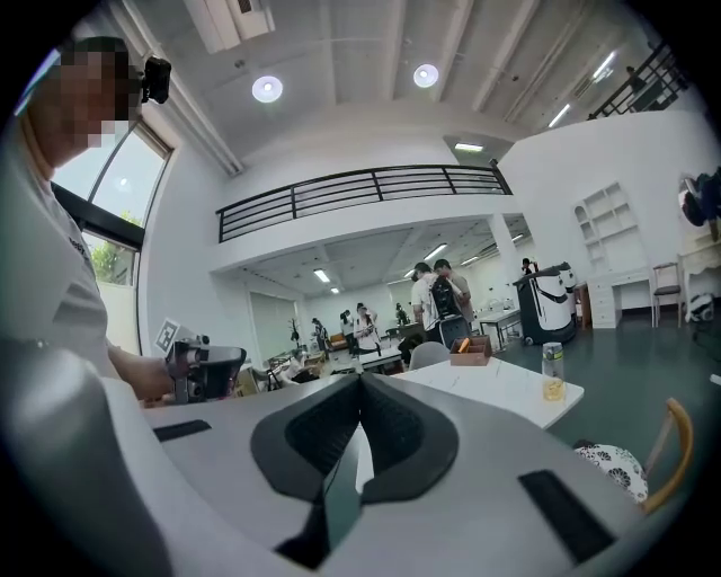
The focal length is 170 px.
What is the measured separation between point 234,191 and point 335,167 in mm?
2166

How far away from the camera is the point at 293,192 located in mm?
2723

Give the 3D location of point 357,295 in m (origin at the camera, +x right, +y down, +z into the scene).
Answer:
(-0.185, 0.238, 6.672)

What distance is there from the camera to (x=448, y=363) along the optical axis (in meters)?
0.870

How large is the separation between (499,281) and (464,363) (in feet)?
24.858

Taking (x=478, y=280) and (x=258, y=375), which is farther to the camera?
(x=478, y=280)

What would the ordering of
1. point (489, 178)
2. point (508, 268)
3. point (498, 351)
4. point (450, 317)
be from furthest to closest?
point (489, 178) → point (508, 268) → point (498, 351) → point (450, 317)

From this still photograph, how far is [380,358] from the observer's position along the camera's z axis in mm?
2296

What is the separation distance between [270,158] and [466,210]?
4082 mm

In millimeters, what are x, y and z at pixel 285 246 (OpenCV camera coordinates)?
(-1177, -669, 2439)

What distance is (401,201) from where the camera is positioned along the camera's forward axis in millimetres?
2558

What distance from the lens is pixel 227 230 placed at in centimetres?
265.7

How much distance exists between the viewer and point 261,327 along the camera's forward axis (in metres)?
3.929

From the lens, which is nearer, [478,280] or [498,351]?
[498,351]

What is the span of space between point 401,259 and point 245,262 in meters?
4.336

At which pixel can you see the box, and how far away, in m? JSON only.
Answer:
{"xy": [470, 354], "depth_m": 0.737}

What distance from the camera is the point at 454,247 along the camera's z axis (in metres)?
5.170

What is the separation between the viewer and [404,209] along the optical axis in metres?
2.552
